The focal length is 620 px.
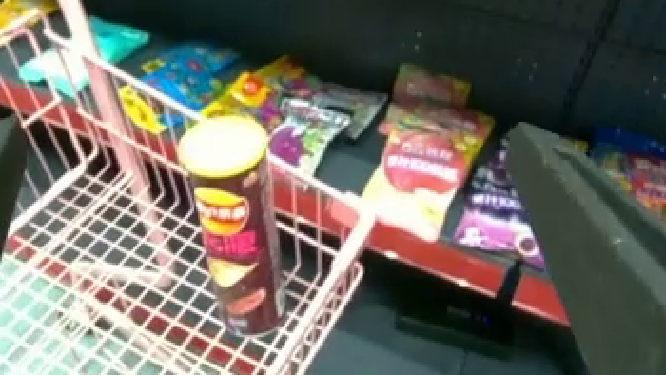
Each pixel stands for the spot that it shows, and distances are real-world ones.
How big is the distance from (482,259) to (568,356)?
1.553 ft

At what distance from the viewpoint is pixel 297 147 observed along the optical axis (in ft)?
2.793

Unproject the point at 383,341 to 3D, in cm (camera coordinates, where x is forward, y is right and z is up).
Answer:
(112.8, 8.5, -26.9)

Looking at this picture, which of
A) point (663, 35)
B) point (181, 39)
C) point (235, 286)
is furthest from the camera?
point (181, 39)

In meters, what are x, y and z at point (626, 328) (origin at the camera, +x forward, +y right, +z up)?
(0.094, 0.040, -0.019)

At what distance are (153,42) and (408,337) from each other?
68.5cm

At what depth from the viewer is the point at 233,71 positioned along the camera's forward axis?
1.005 metres

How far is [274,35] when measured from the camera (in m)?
1.028

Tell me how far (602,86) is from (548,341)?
1.577 feet

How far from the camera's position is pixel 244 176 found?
0.444 metres

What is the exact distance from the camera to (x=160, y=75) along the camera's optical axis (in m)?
0.925

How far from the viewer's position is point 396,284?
117.8 cm

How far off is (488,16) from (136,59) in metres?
0.549

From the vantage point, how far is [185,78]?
93.9cm

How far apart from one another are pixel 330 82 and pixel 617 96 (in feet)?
1.351

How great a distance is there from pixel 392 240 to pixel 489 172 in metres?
0.171

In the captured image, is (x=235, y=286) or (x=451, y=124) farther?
(x=451, y=124)

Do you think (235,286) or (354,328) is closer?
(235,286)

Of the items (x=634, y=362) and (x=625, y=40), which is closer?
(x=634, y=362)

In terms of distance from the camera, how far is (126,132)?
0.704 m

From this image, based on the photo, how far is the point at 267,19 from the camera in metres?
1.013

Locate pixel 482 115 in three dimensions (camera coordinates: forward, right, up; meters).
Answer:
(0.955, 0.215, 0.108)

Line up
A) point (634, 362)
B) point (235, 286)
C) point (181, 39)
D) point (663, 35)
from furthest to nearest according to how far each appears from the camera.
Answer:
point (181, 39), point (663, 35), point (235, 286), point (634, 362)
